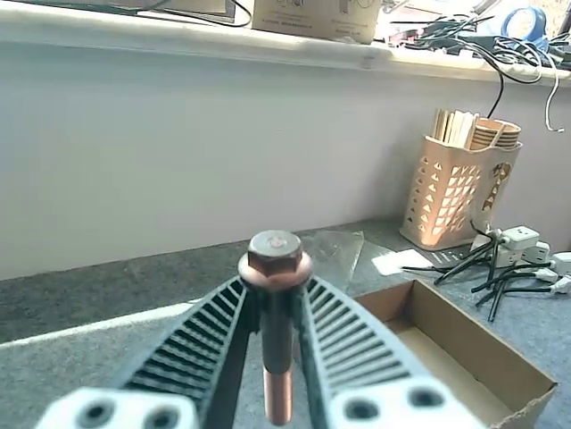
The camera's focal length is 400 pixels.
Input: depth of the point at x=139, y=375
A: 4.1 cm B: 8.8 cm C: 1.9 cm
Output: B: 8.8 cm
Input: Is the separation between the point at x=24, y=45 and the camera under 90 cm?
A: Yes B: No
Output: A: Yes
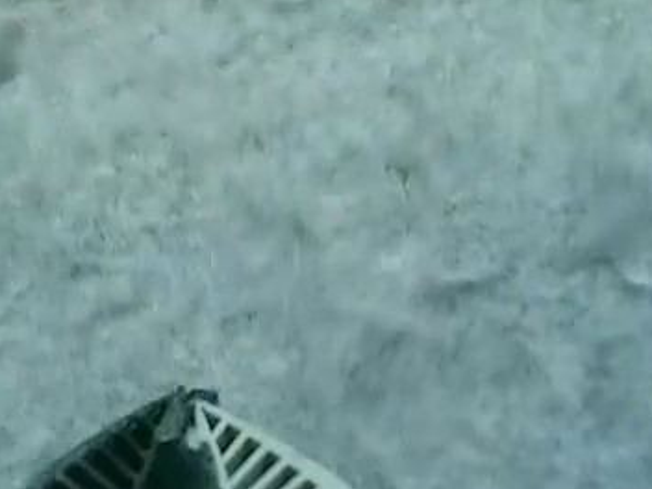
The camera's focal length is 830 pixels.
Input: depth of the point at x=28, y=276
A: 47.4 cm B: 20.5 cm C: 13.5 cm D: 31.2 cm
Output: B: 20.5 cm
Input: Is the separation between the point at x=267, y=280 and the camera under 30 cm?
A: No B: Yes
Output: B: Yes
